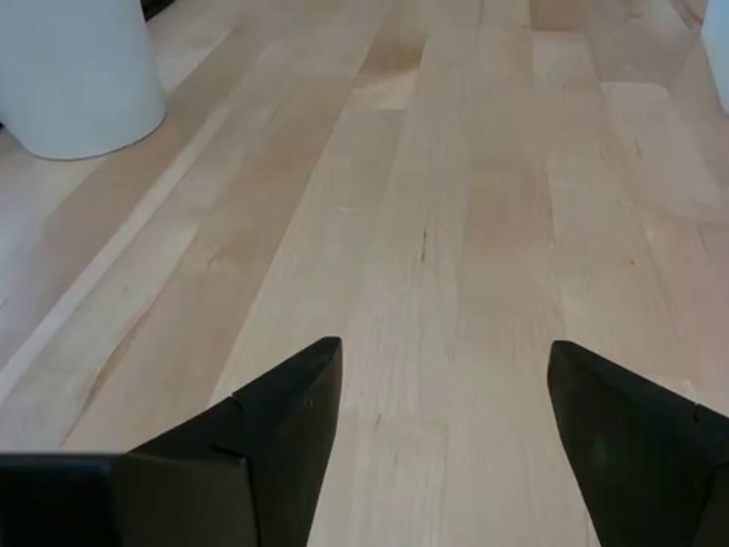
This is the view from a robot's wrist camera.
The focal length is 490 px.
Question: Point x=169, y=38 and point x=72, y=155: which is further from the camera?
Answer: point x=169, y=38

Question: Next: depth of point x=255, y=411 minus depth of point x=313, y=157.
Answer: about -24.6 cm

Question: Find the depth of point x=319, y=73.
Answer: about 40.7 cm

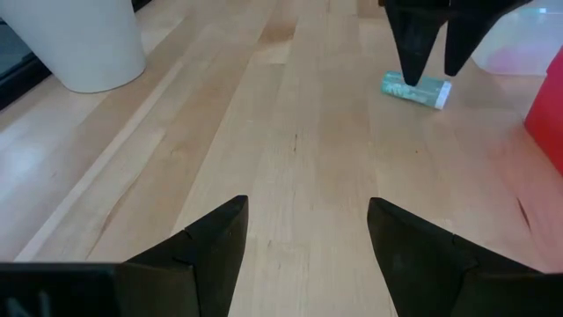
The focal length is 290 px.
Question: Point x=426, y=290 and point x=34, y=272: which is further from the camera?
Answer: point x=426, y=290

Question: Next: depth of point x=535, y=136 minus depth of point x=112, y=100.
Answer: about -6.2 cm

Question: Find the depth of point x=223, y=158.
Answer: about 24.2 cm

